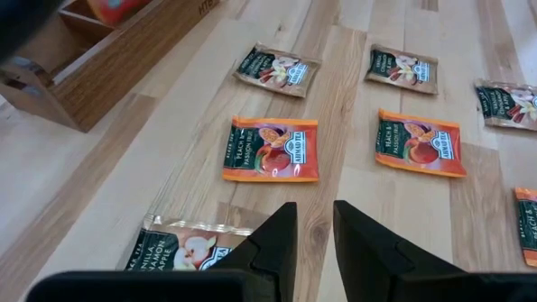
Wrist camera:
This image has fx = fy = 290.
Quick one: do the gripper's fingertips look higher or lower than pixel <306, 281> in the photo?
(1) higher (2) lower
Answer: (1)
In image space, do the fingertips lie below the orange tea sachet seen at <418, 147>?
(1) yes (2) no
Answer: (1)
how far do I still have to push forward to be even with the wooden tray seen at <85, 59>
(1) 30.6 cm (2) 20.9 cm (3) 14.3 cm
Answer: (3)
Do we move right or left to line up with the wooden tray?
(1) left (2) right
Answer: (1)
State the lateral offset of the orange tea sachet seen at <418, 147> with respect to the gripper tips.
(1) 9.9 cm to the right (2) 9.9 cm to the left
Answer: (1)
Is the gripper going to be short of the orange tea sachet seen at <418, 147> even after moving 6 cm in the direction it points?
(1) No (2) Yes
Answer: (2)
